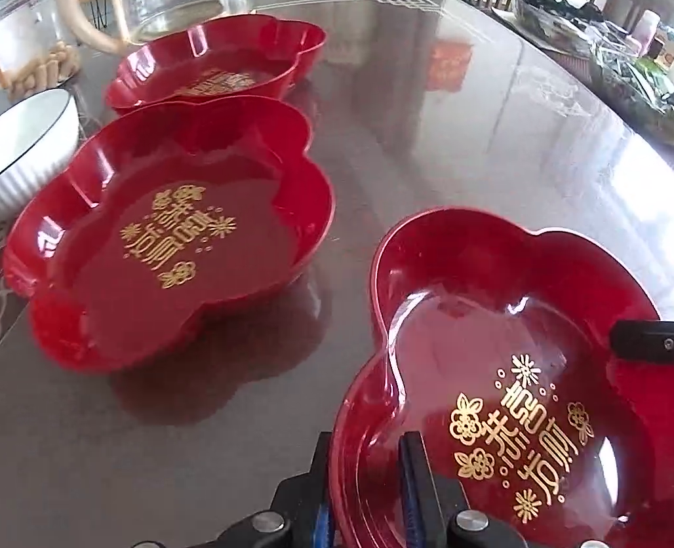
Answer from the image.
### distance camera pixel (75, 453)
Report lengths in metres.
Approximately 0.147 m.

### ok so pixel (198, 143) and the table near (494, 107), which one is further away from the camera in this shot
The table near (494, 107) sits farther back.

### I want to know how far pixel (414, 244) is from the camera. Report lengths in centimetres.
15.2 cm from the camera.

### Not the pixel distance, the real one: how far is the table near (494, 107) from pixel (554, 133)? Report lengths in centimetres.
Around 5.5 cm.

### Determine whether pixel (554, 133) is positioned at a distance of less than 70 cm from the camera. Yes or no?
yes

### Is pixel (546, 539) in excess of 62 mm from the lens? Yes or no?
yes

